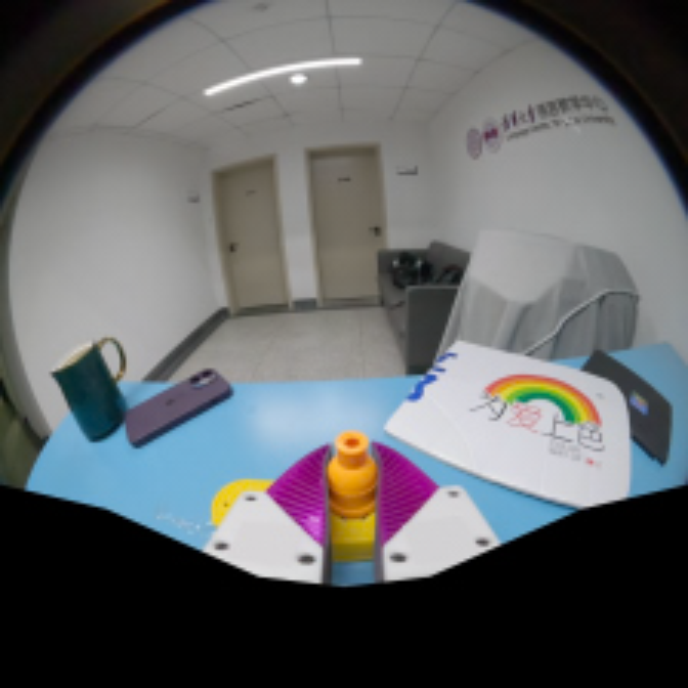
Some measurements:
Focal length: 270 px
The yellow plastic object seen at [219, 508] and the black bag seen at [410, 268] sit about 2456 millimetres from each other.
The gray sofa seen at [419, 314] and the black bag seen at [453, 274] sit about 628 millimetres from each other.
